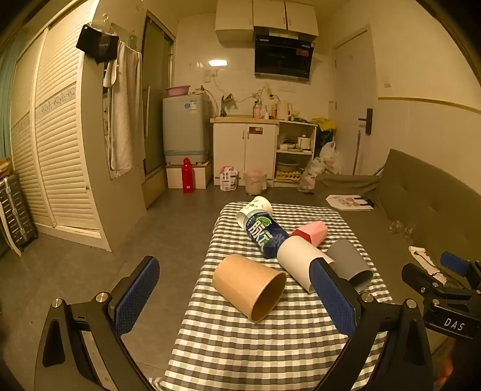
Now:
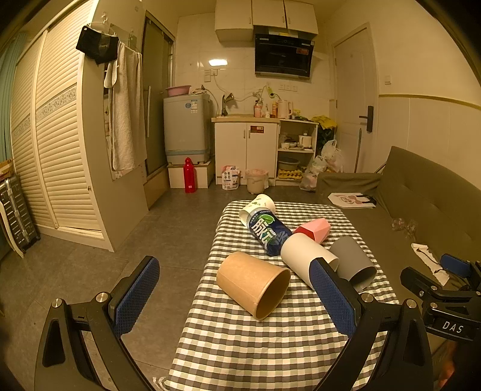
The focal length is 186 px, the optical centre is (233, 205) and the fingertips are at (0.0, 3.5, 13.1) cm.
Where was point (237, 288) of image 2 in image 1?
[233, 290]
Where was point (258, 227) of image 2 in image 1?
[255, 229]
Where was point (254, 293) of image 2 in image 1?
[250, 295]
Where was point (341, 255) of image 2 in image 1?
[338, 259]
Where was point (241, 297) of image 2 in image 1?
[237, 299]
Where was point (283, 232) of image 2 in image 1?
[280, 234]
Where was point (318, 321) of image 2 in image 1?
[314, 324]
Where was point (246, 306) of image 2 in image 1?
[242, 308]
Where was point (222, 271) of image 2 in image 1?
[219, 273]
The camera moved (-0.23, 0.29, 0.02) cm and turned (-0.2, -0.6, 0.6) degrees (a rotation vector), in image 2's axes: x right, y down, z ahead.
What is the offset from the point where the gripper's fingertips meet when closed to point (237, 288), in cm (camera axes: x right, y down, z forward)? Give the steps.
In image 1: (233, 290)
Lens distortion: small
Corrected for the turn = (233, 290) rotated by (0.2, 0.6, -0.6) degrees = (236, 289)
Disparity in x = 236 − 237 = -1 px, too small to triangulate
Depth ≈ 23.7 cm
Right of the camera ≈ 0.6 cm
Down from the camera ≈ 11.4 cm
Offset = (right, down, depth) − fingertips = (0.6, 11.4, 23.7) − (0.0, 3.5, 13.1) = (0.6, 7.9, 10.6) cm
Would closing now pinch that exact spot? no
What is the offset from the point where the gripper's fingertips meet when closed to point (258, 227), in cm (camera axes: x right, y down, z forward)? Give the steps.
In image 1: (255, 229)
Lens distortion: small
Corrected for the turn = (255, 229) rotated by (0.2, 0.6, -0.6) degrees = (257, 228)
Disparity in x = 257 − 258 = -1 px, too small to triangulate
Depth ≈ 39.5 cm
Right of the camera = (x − centre x) × depth ÷ focal length = (258 − 233) × 39.5 ÷ 186 = 5.3 cm
Down from the camera = (y − centre y) × depth ÷ focal length = (227 − 205) × 39.5 ÷ 186 = 4.7 cm
Offset = (right, down, depth) − fingertips = (5.3, 4.7, 39.5) − (0.0, 3.5, 13.1) = (5.3, 1.2, 26.4) cm
Would closing now pinch that exact spot? no
